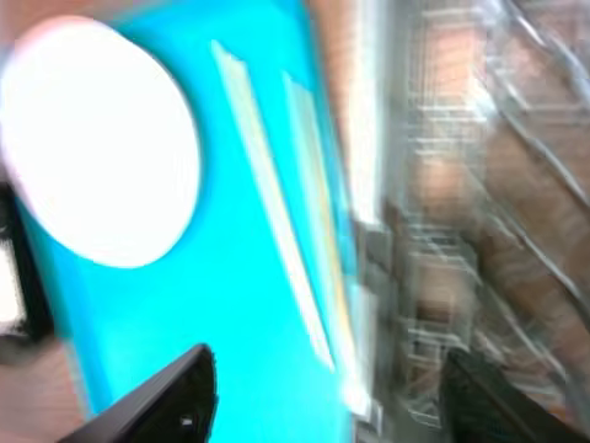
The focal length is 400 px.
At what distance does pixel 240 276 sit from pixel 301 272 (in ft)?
0.183

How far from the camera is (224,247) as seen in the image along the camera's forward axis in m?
0.332

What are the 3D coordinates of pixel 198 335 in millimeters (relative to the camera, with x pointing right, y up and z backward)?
(-85, -101, -361)

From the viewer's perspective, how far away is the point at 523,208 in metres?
0.231

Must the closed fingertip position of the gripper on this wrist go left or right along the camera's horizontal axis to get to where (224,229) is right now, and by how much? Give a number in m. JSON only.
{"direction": "left", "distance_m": 0.064}

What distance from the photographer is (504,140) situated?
0.753 ft

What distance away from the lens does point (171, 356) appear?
38.0 centimetres

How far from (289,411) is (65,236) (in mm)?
252

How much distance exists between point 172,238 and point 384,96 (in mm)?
205

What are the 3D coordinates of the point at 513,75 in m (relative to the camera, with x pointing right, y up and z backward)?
(0.128, 0.085, -0.222)

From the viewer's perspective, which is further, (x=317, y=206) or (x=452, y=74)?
(x=317, y=206)

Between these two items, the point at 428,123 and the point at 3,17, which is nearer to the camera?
the point at 428,123

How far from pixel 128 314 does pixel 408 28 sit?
0.346m

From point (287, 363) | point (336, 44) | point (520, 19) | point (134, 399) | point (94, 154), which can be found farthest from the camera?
point (94, 154)

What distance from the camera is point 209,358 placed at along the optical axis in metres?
0.095

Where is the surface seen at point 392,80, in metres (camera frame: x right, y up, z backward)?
(0.063, 0.091, -0.252)

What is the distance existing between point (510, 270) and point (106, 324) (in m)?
0.371

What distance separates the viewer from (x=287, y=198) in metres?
0.299

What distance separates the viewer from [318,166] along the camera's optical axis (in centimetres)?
28.3

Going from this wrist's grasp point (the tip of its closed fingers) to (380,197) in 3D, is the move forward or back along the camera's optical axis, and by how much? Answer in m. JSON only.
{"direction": "forward", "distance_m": 0.173}

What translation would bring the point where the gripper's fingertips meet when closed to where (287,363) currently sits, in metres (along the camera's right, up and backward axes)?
(-0.013, -0.080, -0.230)

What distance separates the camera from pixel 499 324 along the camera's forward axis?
247 millimetres

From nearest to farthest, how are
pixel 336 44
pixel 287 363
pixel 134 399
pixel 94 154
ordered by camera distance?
pixel 134 399
pixel 336 44
pixel 287 363
pixel 94 154

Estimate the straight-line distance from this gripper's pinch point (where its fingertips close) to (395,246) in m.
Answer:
0.186

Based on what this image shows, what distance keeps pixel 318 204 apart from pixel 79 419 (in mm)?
386

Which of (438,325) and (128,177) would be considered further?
(128,177)

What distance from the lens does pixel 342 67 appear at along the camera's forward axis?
264 millimetres
